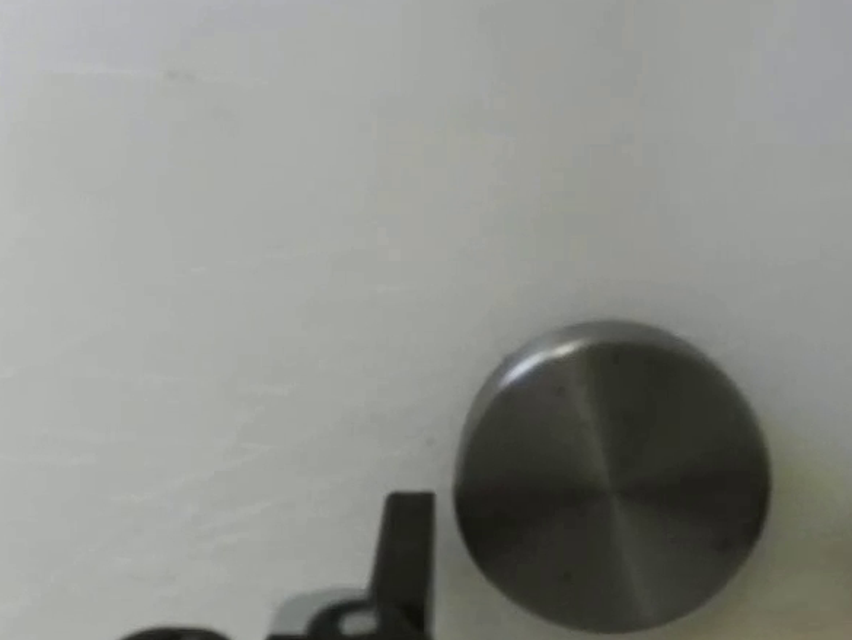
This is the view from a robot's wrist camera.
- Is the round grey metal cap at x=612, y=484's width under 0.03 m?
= Nope.
